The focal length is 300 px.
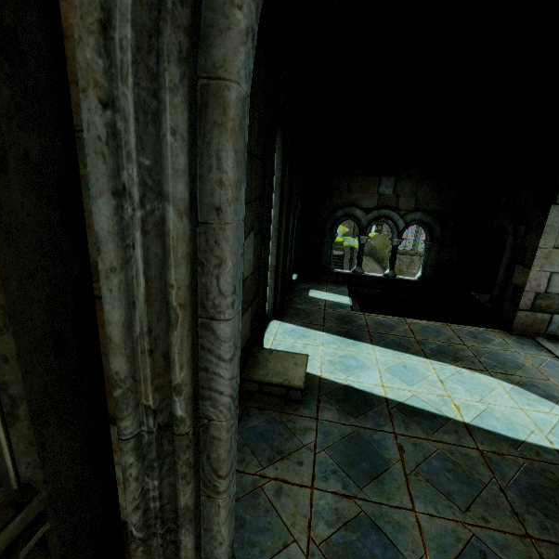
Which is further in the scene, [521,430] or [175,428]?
[521,430]

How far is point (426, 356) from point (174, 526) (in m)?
5.43

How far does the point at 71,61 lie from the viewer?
69 centimetres

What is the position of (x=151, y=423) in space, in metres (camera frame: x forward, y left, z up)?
(0.90, 0.39, -0.44)

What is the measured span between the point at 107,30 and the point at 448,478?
13.7 ft

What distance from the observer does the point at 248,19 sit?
0.73 metres

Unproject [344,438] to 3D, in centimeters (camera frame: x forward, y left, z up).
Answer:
(352, -77, -188)

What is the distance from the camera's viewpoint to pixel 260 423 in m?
3.64

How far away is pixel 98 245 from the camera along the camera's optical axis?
0.71 meters

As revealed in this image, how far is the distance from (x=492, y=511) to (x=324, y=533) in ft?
5.39

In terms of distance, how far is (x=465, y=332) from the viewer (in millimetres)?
6621

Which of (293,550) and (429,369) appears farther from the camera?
(429,369)

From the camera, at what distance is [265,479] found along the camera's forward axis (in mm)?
2943

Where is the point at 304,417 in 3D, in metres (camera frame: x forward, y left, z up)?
(3.80, -0.31, -1.76)

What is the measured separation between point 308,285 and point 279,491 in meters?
6.63

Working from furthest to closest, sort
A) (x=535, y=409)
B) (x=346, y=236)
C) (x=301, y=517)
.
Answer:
(x=346, y=236), (x=535, y=409), (x=301, y=517)

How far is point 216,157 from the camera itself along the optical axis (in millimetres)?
794

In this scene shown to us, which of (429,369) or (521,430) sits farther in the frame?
(429,369)

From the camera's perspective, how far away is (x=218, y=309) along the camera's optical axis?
92 centimetres

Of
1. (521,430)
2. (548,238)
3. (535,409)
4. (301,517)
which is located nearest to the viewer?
(301,517)

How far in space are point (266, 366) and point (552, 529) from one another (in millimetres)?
3127

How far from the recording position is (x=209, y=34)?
2.36ft

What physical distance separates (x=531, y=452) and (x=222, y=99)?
4.84m
